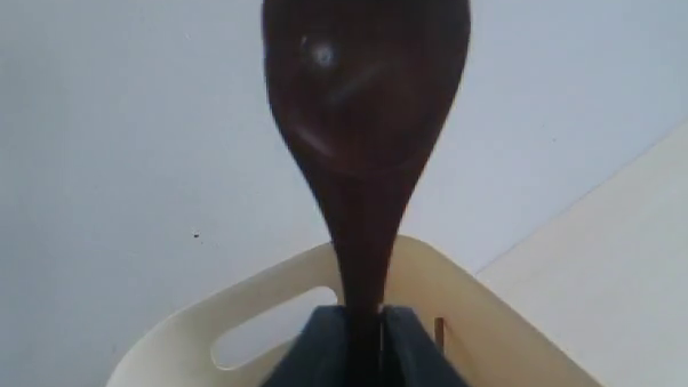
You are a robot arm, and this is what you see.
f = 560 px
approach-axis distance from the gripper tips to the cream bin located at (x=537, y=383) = 101 millimetres.
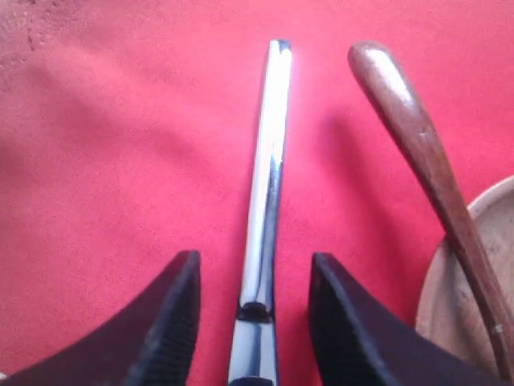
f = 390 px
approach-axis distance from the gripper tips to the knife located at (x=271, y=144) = 37 millimetres.
